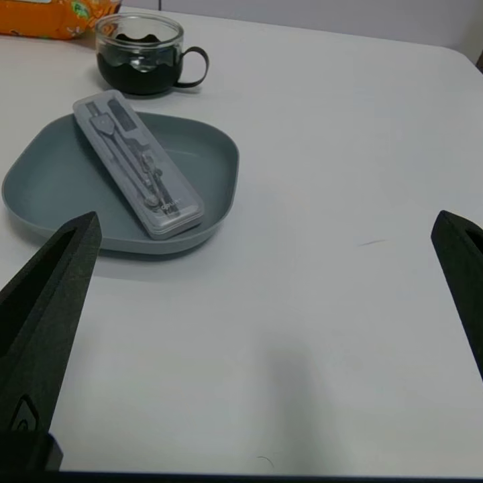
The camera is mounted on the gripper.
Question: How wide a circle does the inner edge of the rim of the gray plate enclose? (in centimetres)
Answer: 13.8

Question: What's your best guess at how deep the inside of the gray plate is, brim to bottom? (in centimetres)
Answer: 1.8

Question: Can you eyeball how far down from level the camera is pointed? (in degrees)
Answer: 43

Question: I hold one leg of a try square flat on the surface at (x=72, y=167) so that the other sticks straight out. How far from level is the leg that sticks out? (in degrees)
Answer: 84

